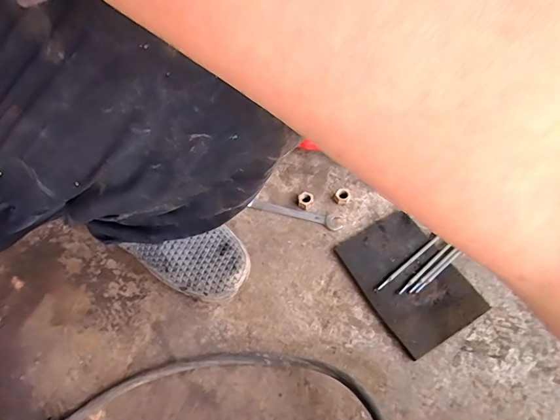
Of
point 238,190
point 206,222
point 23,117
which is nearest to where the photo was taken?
point 23,117

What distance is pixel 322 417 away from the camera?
1.451 feet

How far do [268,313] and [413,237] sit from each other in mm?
224

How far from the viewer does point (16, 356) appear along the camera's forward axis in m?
0.485

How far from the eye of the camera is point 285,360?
1.511 feet

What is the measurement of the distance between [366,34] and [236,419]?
46.8 cm

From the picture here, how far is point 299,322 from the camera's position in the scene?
500mm

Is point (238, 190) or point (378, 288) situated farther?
point (378, 288)

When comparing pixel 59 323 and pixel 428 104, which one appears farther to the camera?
pixel 59 323

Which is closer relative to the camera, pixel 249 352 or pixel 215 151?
pixel 215 151

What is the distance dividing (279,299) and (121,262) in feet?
0.745

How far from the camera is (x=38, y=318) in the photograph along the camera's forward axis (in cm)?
51.0

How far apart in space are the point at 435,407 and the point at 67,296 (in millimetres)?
483

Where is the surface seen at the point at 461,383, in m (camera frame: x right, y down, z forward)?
(0.213, 0.204, 0.454)

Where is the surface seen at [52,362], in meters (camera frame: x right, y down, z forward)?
(-0.282, 0.190, 0.481)

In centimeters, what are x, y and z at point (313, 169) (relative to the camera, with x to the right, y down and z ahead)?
(5.2, -6.3, 60.2)

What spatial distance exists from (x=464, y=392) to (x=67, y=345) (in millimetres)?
487

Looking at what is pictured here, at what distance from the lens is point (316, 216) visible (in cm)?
56.2

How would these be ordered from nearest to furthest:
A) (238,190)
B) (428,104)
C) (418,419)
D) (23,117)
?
(428,104) < (23,117) < (238,190) < (418,419)

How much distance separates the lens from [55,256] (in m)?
0.548

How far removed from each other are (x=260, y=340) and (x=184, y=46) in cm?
44.4

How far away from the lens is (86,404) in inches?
17.70

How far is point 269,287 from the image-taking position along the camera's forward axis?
1.707 ft
